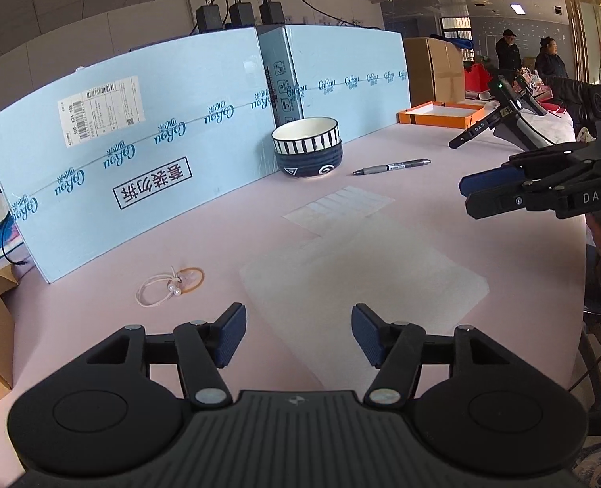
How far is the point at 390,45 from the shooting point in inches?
26.52

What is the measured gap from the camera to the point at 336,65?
0.564m

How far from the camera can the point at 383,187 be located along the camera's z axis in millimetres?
407

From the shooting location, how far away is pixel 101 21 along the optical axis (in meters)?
2.392

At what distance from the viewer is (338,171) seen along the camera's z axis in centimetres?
49.3

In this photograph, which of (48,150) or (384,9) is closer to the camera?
(48,150)

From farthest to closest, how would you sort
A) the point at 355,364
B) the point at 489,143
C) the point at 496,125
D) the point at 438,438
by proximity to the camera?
the point at 489,143 → the point at 496,125 → the point at 355,364 → the point at 438,438

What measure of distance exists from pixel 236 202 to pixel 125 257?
0.190 metres

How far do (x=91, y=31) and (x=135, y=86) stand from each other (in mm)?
4086

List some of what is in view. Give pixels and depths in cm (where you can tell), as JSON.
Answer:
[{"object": "light-blue cardboard wall", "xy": [137, 140], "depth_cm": 37.8}, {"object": "thin translucent white shopping bag", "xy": [360, 274], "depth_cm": 25.9}, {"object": "orange tray", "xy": [440, 114]}, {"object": "marker pen", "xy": [391, 166], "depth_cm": 45.7}, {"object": "pink table", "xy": [111, 311], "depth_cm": 26.9}]

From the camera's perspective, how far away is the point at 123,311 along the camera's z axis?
26.7 centimetres

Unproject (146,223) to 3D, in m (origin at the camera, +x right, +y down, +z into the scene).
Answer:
(-0.246, -0.032, 0.430)

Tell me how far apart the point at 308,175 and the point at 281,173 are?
8.9 cm

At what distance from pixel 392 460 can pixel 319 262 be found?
0.809ft

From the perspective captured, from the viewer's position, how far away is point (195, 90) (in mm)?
404

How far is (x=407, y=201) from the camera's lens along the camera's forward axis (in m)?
0.359

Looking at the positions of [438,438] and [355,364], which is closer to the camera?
[438,438]

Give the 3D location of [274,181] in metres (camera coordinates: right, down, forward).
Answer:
(-0.045, -0.109, 0.507)
